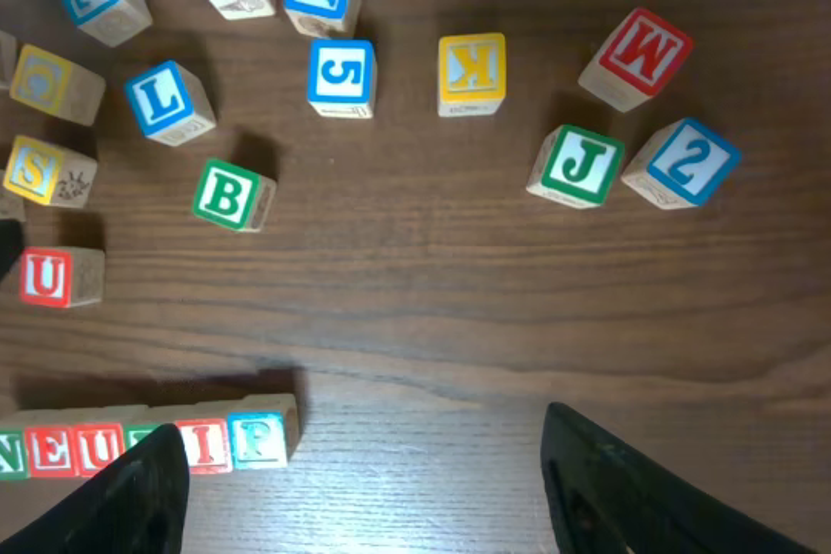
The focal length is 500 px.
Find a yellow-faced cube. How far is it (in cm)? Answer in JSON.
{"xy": [471, 53], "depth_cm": 23.0}
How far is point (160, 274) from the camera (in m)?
0.293
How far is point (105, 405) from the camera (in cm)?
30.4
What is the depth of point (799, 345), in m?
0.248
